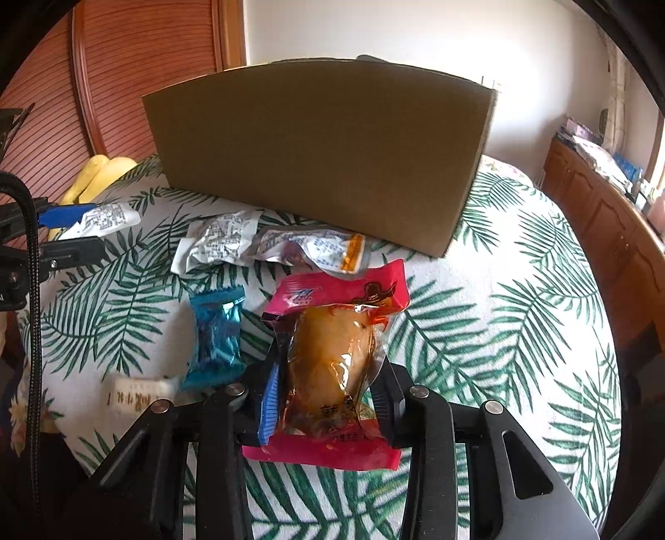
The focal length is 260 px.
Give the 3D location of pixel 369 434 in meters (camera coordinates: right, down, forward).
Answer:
(0.016, 0.059, 0.081)

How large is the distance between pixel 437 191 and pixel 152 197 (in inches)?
11.76

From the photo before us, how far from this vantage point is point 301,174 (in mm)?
171

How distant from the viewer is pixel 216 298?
13.7 cm

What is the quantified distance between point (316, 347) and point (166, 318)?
11.1 cm

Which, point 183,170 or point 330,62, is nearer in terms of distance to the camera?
point 330,62

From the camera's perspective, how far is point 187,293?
0.504 ft

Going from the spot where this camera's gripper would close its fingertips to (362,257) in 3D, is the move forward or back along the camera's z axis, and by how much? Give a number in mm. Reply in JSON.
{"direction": "forward", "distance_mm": 45}

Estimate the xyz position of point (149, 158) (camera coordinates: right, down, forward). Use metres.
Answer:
(-0.322, -0.213, 0.349)

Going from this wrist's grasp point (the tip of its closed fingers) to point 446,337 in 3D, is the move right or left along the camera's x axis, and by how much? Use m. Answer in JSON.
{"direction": "right", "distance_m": 0.068}

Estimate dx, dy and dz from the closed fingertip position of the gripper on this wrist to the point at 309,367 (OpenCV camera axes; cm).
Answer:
(-0.7, -0.4, -4.4)

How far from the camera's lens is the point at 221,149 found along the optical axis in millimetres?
181

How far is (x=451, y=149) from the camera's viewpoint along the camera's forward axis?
113 millimetres

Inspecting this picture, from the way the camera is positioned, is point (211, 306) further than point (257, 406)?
Yes

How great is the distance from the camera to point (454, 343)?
0.130 m

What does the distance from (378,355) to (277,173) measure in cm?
14.8

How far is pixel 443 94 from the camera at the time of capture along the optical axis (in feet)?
0.304

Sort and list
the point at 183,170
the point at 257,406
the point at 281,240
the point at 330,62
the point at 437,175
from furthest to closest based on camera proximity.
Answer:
the point at 183,170
the point at 281,240
the point at 437,175
the point at 330,62
the point at 257,406

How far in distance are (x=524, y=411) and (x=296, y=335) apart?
13.5 cm

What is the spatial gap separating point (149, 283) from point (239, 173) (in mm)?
115

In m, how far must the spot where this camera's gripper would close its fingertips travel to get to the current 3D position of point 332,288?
0.031

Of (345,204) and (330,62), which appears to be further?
(345,204)

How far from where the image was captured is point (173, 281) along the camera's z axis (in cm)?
16.0

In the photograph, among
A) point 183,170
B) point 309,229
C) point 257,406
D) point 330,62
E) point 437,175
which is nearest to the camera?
point 257,406

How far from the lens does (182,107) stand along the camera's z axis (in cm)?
15.8

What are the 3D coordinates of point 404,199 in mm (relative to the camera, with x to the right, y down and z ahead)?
(50, -48, 151)

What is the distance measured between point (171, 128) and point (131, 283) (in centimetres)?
14.9
